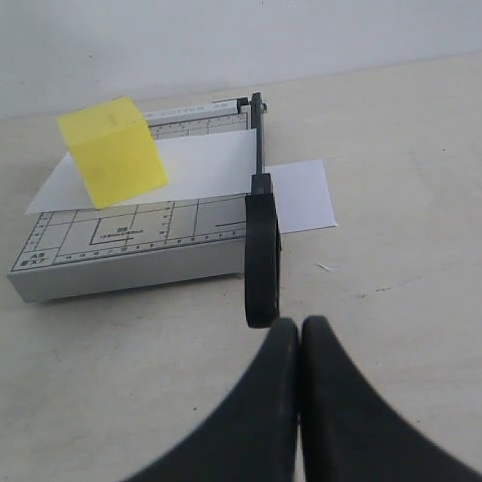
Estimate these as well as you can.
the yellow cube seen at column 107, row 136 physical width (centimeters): 5.9
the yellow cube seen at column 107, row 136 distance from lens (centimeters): 38.0
